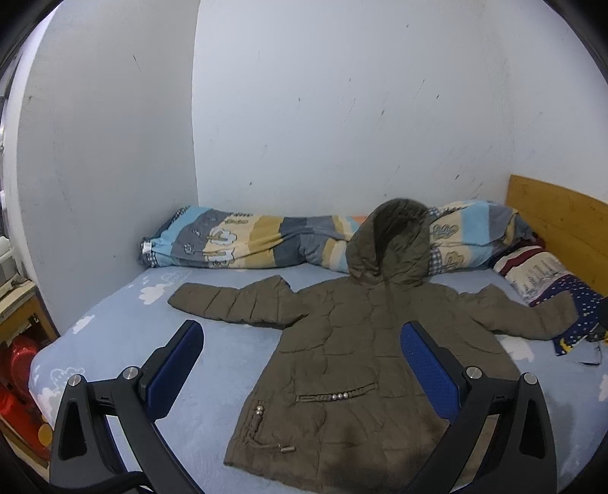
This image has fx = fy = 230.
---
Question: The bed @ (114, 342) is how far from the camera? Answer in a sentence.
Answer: Relative to the camera, the bed @ (114, 342) sits at a depth of 17.9 inches.

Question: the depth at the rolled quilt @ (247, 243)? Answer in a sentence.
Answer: Looking through the camera, the rolled quilt @ (247, 243) is about 35.1 inches away.

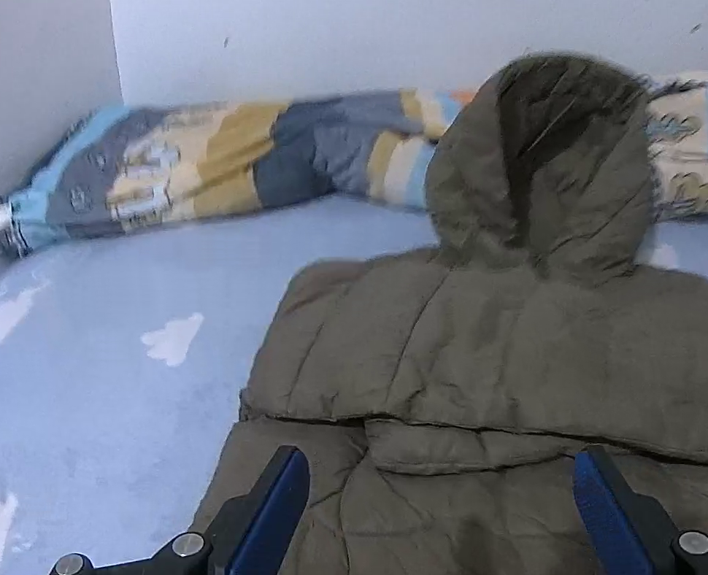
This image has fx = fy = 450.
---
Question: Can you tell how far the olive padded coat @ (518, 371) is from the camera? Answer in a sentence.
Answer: From the lens, the olive padded coat @ (518, 371) is about 10.5 inches away.

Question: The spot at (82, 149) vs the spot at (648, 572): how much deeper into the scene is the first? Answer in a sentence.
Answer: The front-to-back separation from the spot at (648, 572) back to the spot at (82, 149) is 28.0 inches.

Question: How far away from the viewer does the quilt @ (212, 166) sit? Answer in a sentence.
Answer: The distance from the camera to the quilt @ (212, 166) comes out to 26.3 inches.

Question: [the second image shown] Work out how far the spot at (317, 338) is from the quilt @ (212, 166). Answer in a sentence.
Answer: The real-world distance between the spot at (317, 338) and the quilt @ (212, 166) is approximately 17.8 inches.

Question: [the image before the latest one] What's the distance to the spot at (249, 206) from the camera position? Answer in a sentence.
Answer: Measured from the camera, the spot at (249, 206) is 52.7 inches away.

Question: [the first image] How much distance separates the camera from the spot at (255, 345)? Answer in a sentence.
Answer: The distance from the camera to the spot at (255, 345) is 19.7 inches.

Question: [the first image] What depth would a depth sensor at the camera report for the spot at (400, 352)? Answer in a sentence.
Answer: The spot at (400, 352) has a depth from the camera of 16.4 inches.

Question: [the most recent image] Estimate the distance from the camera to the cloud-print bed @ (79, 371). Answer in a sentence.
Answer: The z-distance from the camera to the cloud-print bed @ (79, 371) is 17.1 inches.

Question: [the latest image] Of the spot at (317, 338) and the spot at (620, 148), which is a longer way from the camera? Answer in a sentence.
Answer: Of the pair the spot at (317, 338) and the spot at (620, 148), the one farther out is the spot at (620, 148).

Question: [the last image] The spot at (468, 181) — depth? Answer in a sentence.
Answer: The distance from the camera to the spot at (468, 181) comes out to 17.5 inches.

